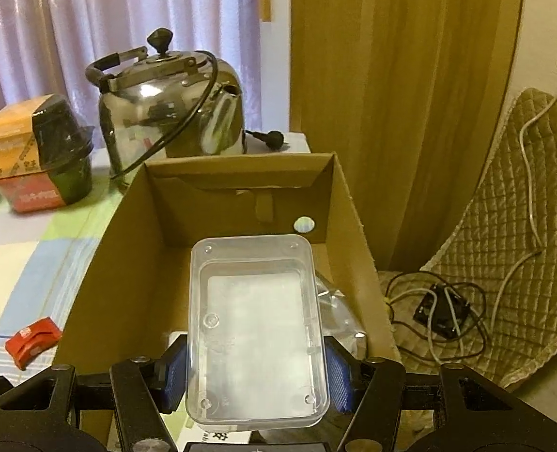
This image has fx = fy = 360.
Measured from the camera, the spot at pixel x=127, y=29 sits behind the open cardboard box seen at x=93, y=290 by 101.3cm.
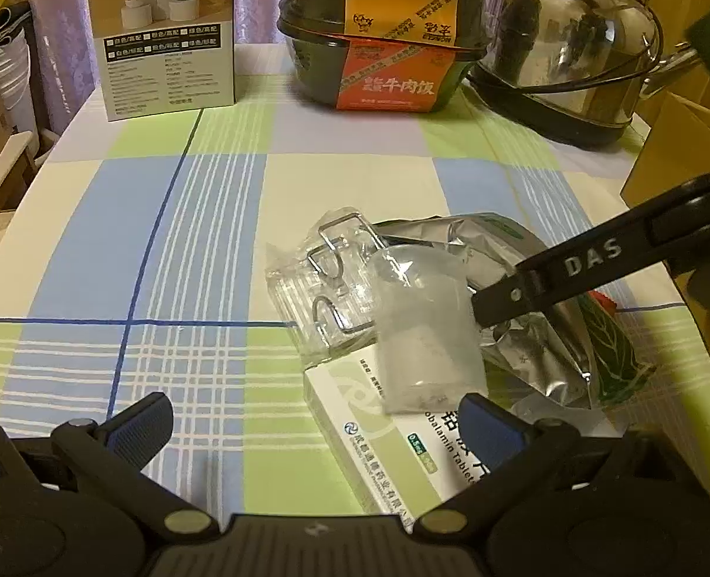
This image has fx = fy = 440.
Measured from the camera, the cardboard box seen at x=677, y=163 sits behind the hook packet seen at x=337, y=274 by 6.1cm.
